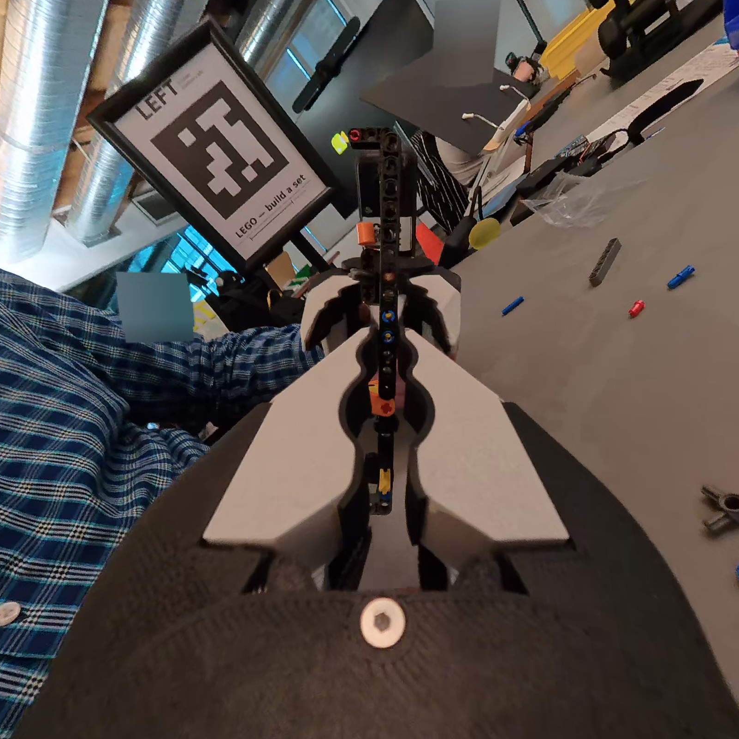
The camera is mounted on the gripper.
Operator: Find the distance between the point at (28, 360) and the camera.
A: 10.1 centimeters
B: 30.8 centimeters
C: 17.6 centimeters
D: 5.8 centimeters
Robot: B
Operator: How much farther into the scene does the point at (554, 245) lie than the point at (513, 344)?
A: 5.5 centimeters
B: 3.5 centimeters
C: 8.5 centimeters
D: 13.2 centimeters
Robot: C
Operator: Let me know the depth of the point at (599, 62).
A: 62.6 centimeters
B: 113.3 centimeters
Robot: B
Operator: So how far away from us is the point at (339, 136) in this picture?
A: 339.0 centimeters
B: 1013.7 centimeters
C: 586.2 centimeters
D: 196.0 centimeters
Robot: A
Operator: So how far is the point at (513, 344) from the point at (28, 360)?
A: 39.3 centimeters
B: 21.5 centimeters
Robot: A
